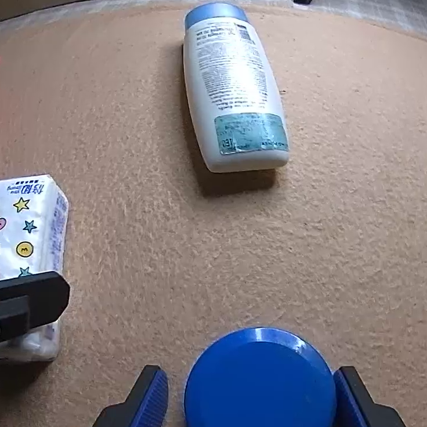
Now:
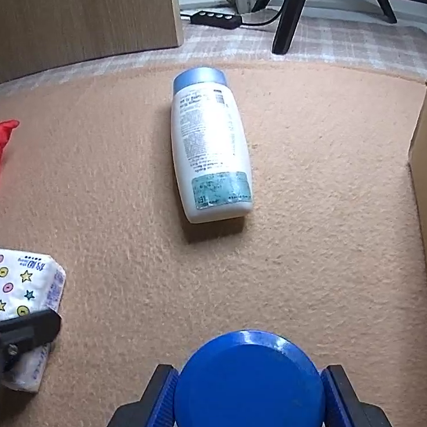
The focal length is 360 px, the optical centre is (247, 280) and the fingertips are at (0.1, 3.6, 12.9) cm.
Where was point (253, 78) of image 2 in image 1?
[274, 23]
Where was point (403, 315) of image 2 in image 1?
out of view
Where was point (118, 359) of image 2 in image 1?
[111, 348]
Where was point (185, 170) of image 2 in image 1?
[206, 108]
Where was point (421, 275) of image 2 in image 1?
out of view
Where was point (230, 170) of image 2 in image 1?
[262, 112]
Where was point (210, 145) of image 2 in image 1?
[237, 81]
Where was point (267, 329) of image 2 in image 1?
[306, 313]
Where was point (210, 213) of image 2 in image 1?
[236, 161]
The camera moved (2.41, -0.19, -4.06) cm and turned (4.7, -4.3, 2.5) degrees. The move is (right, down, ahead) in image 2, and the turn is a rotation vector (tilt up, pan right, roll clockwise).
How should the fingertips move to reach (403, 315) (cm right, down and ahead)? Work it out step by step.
In image 1: out of view, so can't triangulate
Estimated depth ≈ 16.7 cm
Right of the camera ≈ 7.8 cm
Down from the camera ≈ 1.8 cm
From the fingertips = (right, down, depth) − fingertips = (7.8, 1.8, 16.7) − (0.1, 3.6, 12.9) = (7.7, -1.8, 3.8) cm
If I closed now, would that point be between the fingertips? no
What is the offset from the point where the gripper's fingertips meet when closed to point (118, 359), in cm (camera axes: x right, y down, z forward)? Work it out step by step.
In image 1: (111, 348)
Lens distortion: too large to triangulate
Estimated depth ≈ 16.8 cm
Right of the camera ≈ -6.4 cm
Down from the camera ≈ 4.0 cm
From the fingertips = (right, down, depth) − fingertips = (-6.4, 4.0, 16.8) − (0.1, 3.6, 12.9) = (-6.5, 0.4, 3.9) cm
If I closed now, would that point be between the fingertips? no
